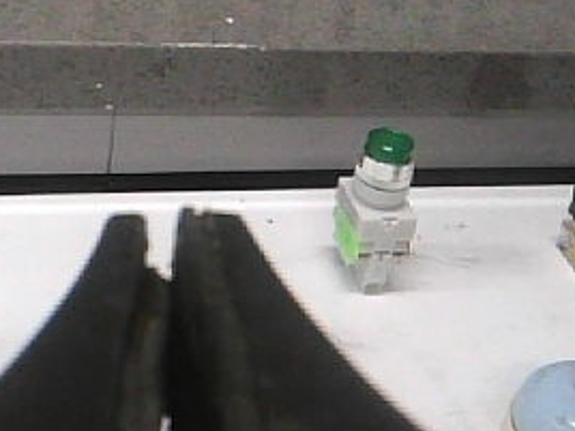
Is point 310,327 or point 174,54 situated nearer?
point 310,327

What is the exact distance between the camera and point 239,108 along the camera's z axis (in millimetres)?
575

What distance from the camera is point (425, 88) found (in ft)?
1.963

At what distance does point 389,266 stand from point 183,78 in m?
0.143

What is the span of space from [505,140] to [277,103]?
154 millimetres

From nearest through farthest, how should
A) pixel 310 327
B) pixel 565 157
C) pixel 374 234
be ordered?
pixel 310 327 < pixel 374 234 < pixel 565 157

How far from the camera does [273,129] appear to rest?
59.9 centimetres

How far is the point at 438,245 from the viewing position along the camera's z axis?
600 mm

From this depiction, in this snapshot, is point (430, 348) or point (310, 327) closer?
point (310, 327)

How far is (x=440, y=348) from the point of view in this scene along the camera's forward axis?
0.530 metres

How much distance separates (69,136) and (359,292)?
17.5cm

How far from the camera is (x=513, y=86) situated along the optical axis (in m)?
0.613

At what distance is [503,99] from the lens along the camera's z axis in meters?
0.616

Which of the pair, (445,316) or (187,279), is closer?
(187,279)

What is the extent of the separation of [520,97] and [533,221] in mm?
73

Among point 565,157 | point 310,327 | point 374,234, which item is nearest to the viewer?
point 310,327

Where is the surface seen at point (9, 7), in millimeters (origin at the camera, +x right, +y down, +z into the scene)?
(-149, -110, 546)

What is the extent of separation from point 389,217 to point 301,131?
10.0 cm

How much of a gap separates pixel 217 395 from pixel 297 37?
49.5 cm

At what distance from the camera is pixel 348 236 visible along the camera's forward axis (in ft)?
1.773

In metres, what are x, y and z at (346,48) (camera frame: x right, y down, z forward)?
(0.033, -0.090, 0.569)

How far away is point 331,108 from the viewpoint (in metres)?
0.591

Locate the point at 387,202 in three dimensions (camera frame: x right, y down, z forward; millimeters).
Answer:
(48, -7, 525)
